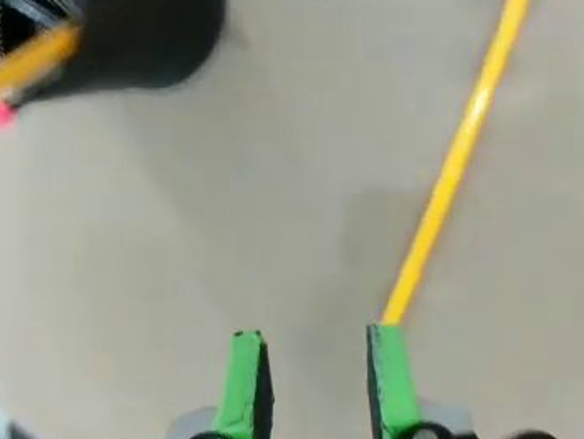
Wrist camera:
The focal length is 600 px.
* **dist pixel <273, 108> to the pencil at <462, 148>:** 3.4 in
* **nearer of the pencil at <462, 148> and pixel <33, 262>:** the pencil at <462, 148>
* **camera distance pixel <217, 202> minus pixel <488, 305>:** 1.6 in
